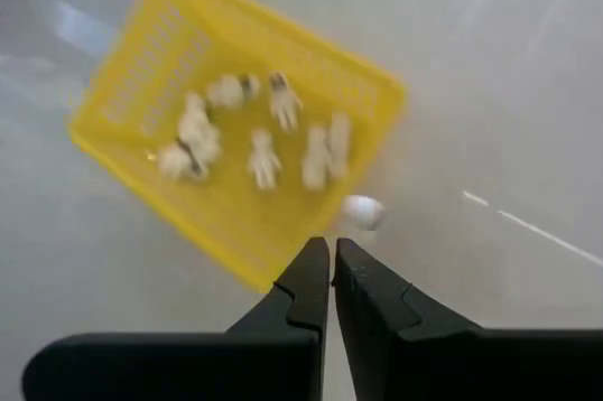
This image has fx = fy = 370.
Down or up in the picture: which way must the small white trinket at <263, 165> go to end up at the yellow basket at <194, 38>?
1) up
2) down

1

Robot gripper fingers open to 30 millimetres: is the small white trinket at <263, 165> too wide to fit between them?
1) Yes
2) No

2

